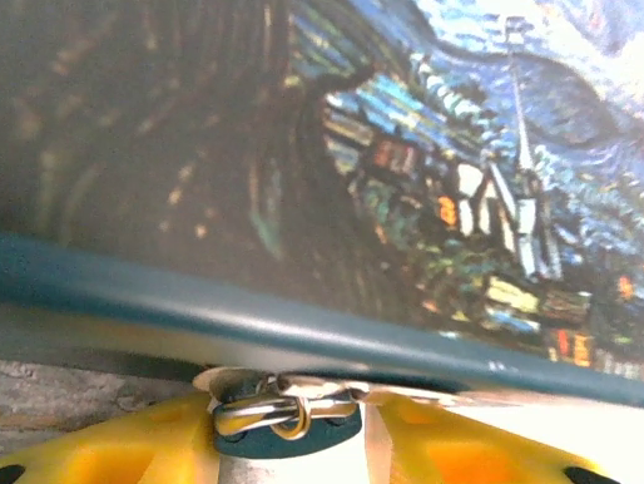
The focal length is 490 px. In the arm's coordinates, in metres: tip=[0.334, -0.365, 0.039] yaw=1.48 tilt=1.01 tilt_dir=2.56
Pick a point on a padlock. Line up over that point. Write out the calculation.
Padlock: at (282, 413)
Spot straight below the gripper: (286, 415)
Gap right in the picture ~ -0.013 m
Gap up in the picture ~ 0.000 m
Picture right, in the arm's axes = (cos(yaw), sin(yaw)) = (cos(1.48), sin(1.48)) = (0.091, 0.996)
Picture up, in the arm's axes = (-sin(yaw), cos(yaw)) = (-0.996, 0.091)
Move = gap right * picture right + gap up * picture up = -0.013 * (0.091, 0.996) + 0.000 * (-0.996, 0.091) = (-0.001, -0.013) m
New position = tip + move = (0.334, -0.365) + (-0.001, -0.013) = (0.333, -0.378) m
Length of the move = sqrt((-0.001)**2 + (-0.013)**2) = 0.013 m
Lined up already (within 0.02 m)? 0.013 < 0.02, so yes
